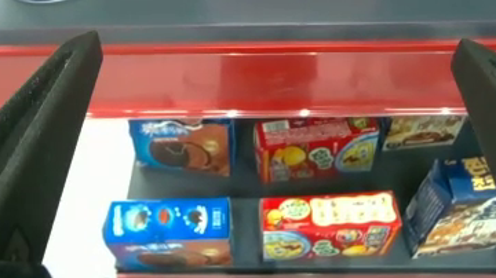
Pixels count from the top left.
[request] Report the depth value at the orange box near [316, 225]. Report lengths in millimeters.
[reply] About 496 mm.
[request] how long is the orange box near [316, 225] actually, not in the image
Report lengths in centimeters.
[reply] About 15.1 cm.
